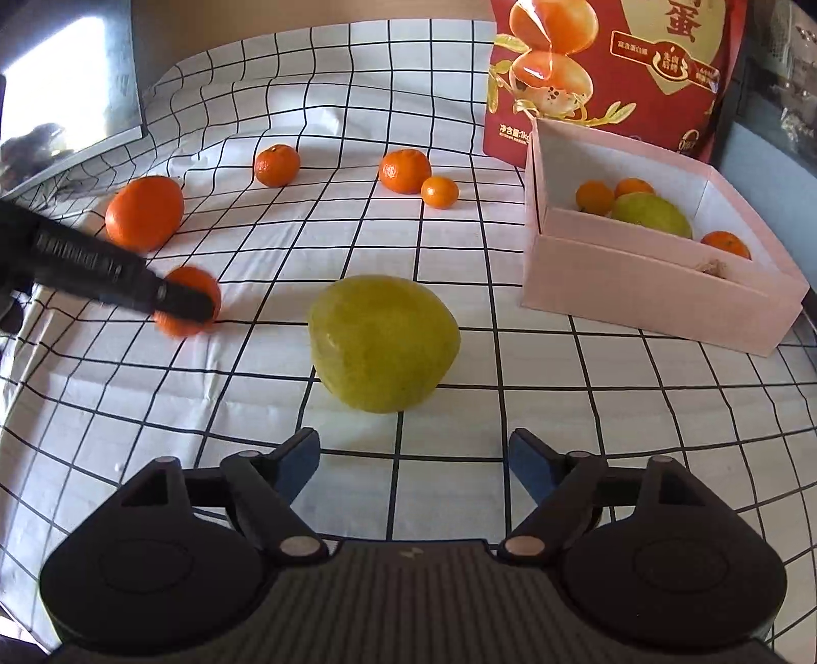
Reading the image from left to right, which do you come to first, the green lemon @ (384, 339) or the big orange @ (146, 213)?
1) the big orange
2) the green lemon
1)
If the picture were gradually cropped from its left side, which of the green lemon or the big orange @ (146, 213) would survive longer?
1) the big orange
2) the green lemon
2)
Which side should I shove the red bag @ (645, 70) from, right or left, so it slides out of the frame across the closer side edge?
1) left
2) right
1)
